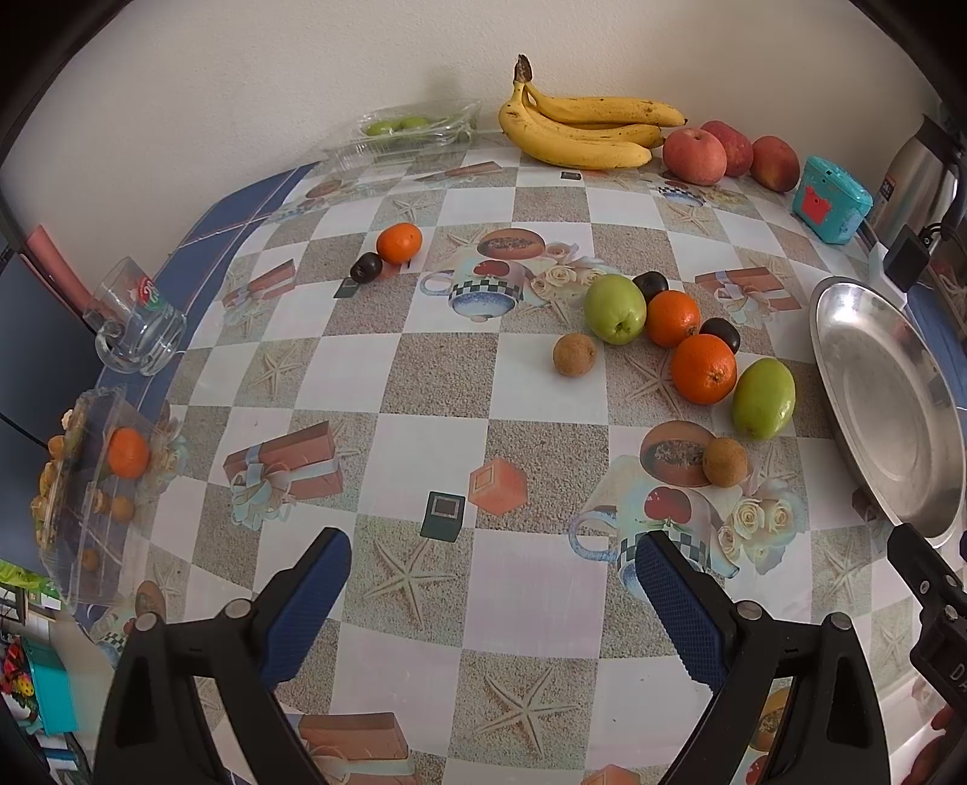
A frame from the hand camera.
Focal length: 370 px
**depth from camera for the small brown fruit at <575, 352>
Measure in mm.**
I'd estimate 198 mm.

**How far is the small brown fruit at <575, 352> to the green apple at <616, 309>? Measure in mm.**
I get 35 mm.

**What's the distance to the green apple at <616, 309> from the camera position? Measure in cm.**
It's about 19.2 cm away.

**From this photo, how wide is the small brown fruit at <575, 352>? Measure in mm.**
Something like 25 mm.

